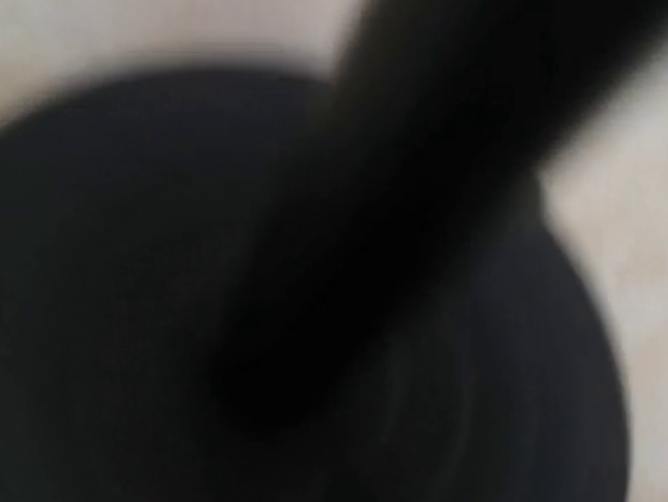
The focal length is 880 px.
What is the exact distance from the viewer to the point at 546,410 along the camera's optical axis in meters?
0.113

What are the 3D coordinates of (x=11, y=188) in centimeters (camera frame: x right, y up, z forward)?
(-4.4, 0.9, 11.4)

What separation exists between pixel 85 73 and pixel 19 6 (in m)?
0.017

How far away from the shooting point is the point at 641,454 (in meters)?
0.145

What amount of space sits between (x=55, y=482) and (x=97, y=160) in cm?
4.4

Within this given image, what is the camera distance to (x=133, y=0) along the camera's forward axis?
0.484 feet

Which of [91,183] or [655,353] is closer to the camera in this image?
[91,183]

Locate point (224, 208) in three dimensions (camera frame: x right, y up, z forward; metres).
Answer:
(-0.015, 0.006, 0.120)

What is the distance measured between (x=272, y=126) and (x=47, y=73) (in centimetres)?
4.0

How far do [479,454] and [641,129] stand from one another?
9.4 centimetres

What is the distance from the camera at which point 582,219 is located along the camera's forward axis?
0.159m

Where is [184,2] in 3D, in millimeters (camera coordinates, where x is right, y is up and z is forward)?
(-26, 44, 150)

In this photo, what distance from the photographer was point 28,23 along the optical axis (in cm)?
14.0

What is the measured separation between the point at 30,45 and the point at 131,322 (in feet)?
0.186

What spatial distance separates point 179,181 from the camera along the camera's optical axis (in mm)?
120

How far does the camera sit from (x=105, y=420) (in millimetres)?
105

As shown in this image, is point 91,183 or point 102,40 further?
point 102,40

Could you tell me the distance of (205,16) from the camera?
0.494 feet

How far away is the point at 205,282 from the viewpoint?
115 millimetres

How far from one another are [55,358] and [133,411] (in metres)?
0.012

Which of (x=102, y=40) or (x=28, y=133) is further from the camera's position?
(x=102, y=40)
